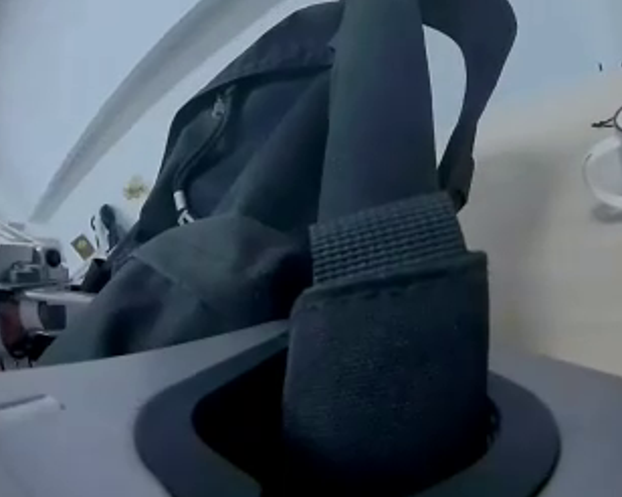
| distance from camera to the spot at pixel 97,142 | 1.807 metres |
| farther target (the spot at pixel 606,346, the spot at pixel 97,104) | the spot at pixel 97,104 |
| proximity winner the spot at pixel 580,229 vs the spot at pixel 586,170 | the spot at pixel 586,170 |
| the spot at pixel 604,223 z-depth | 0.194 metres |
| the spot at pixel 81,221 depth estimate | 2.564 metres |
